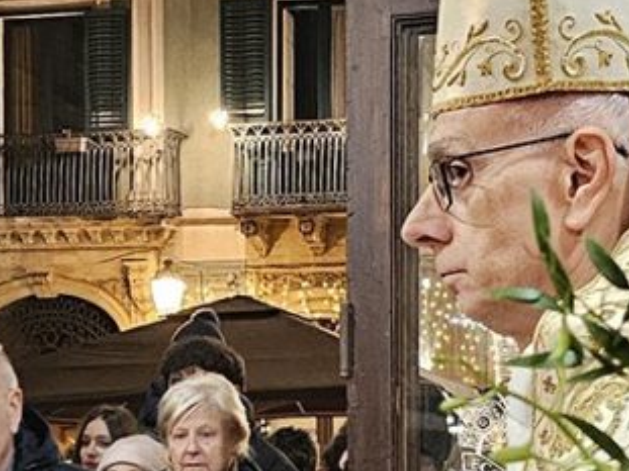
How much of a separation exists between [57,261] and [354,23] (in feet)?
71.0

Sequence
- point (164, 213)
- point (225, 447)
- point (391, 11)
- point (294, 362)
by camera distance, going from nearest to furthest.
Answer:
point (391, 11) → point (225, 447) → point (294, 362) → point (164, 213)

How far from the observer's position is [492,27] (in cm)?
248

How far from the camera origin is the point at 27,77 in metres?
26.1

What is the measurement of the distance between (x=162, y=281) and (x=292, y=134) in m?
2.02

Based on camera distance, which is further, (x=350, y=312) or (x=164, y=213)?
(x=164, y=213)

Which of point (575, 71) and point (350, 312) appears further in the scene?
point (350, 312)

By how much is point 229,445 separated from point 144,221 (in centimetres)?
1923

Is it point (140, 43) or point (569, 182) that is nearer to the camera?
point (569, 182)

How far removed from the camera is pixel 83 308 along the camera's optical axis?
25.6 meters

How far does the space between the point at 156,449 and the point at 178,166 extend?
1817 cm

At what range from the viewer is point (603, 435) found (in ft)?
4.31

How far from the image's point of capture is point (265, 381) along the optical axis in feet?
44.4

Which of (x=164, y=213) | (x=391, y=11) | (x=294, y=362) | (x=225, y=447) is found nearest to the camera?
(x=391, y=11)

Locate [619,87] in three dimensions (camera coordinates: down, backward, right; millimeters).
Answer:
(-148, -2424, 306)

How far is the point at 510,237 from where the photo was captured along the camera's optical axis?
2.38m

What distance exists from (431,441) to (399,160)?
47cm

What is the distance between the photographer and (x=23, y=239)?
83.6 ft

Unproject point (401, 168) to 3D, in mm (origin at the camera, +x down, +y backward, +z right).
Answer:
(-109, -3981, 143)

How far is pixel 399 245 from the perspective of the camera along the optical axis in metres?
3.97

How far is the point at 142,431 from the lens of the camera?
7.60m

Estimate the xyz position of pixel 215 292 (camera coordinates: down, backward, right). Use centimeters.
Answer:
(59, -2507, -102)

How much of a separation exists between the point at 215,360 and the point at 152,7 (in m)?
18.8
